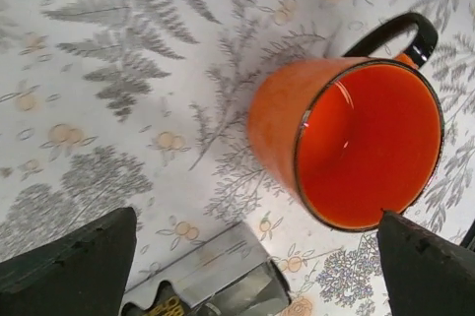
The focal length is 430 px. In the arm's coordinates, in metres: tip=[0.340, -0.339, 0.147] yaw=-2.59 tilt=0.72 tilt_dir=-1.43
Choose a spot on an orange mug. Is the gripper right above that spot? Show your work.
Orange mug: pixel (346, 120)
Going straight down, the gripper lands at: (187, 151)
Error right in the image ≈ 0.109 m
Error up in the image ≈ 0.017 m
Image right, in the arm's axes = (cos(yaw), sin(yaw)) = (cos(-2.59), sin(-2.59)) = (-0.852, -0.524)
Image up, in the arm's axes = (-sin(yaw), cos(yaw)) = (0.524, -0.852)
Move = error right × image right + error up × image up = 0.109 × (-0.852, -0.524) + 0.017 × (0.524, -0.852) = (-0.084, -0.072) m
Target = tip + move = (0.340, -0.339) + (-0.084, -0.072) = (0.256, -0.411) m
Distance to move = √((-0.084)² + (-0.072)²) = 0.111 m
Lined up (within 0.02 m)? 0.111 ≥ 0.02, so no
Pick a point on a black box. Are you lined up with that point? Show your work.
Black box: pixel (216, 293)
Going straight down, the gripper lands at: (187, 151)
Error right in the image ≈ 0.007 m
Error up in the image ≈ -0.077 m
Image right, in the arm's axes = (cos(yaw), sin(yaw)) = (cos(-2.59), sin(-2.59)) = (-0.852, -0.524)
Image up, in the arm's axes = (-sin(yaw), cos(yaw)) = (0.524, -0.852)
Move = error right × image right + error up × image up = 0.007 × (-0.852, -0.524) + (-0.077) × (0.524, -0.852) = (-0.046, 0.062) m
Target = tip + move = (0.340, -0.339) + (-0.046, 0.062) = (0.294, -0.277) m
Distance to move = √((-0.046)² + 0.062²) = 0.077 m
Lined up (within 0.02 m)? 0.077 ≥ 0.02, so no
